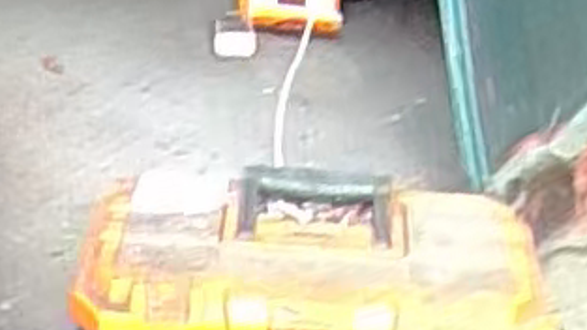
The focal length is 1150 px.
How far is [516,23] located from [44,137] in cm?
62.9

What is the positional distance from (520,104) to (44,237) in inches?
22.57

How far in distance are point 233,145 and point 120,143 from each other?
14.8 cm

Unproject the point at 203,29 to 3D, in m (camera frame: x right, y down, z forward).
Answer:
(-0.173, -0.261, 2.207)

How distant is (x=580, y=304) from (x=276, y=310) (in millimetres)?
473

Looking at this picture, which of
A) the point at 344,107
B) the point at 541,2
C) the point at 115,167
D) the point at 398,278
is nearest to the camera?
the point at 398,278

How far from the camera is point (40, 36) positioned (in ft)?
5.979

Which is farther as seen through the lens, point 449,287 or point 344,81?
point 344,81

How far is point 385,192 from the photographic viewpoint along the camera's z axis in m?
1.019

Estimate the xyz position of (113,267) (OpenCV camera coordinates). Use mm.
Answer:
(-153, 87, 966)

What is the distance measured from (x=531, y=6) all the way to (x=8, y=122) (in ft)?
2.336

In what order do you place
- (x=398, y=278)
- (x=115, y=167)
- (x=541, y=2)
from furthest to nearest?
(x=115, y=167) → (x=541, y=2) → (x=398, y=278)

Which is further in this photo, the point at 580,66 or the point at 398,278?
the point at 580,66

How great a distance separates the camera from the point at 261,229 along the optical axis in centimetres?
100.3

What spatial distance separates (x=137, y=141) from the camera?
1.509 m

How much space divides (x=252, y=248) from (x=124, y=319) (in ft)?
0.401

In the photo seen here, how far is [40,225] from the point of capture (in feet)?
4.442

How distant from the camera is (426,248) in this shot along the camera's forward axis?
3.218 ft

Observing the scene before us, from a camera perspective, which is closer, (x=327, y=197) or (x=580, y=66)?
(x=327, y=197)

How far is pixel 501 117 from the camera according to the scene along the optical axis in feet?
4.203

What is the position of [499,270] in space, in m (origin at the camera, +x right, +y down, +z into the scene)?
(0.173, 0.089, 0.968)

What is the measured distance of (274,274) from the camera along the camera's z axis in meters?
0.939

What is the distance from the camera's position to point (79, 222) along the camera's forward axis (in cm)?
134.9
